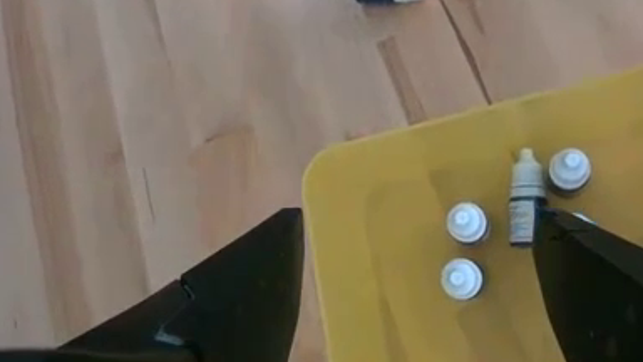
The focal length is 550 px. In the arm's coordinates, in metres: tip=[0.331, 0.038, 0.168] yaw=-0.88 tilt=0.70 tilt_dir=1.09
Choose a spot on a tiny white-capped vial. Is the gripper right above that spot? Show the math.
Tiny white-capped vial: pixel (570, 163)
Spot straight below the gripper: (511, 273)
Offset right in the picture ≈ 0.032 m
Offset up in the picture ≈ 0.045 m
Picture right, in the arm's axes = (cos(yaw), sin(yaw)) = (cos(-0.88), sin(-0.88)) = (0.637, -0.771)
Picture up, in the arm's axes = (-sin(yaw), cos(yaw)) = (0.771, 0.637)
Move = offset right × picture right + offset up × picture up = 0.032 × (0.637, -0.771) + 0.045 × (0.771, 0.637) = (0.055, 0.004) m
Goal = tip + move = (0.331, 0.038) + (0.055, 0.004) = (0.386, 0.042) m
Length of the move = √(0.055² + 0.004²) = 0.055 m
Lined up (within 0.02 m)? 0.055 ≥ 0.02, so no
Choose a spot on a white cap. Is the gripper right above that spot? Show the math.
White cap: pixel (461, 274)
Spot straight below the gripper: (511, 273)
Offset right in the picture ≈ -0.017 m
Offset up in the picture ≈ -0.002 m
Picture right, in the arm's axes = (cos(yaw), sin(yaw)) = (cos(-0.88), sin(-0.88)) = (0.637, -0.771)
Picture up, in the arm's axes = (-sin(yaw), cos(yaw)) = (0.771, 0.637)
Move = offset right × picture right + offset up × picture up = -0.017 × (0.637, -0.771) + (-0.002) × (0.771, 0.637) = (-0.012, 0.012) m
Goal = tip + move = (0.331, 0.038) + (-0.012, 0.012) = (0.319, 0.050) m
Length of the move = √((-0.012)² + 0.012²) = 0.017 m
Lined up (within 0.02 m)? 0.017 < 0.02, so yes
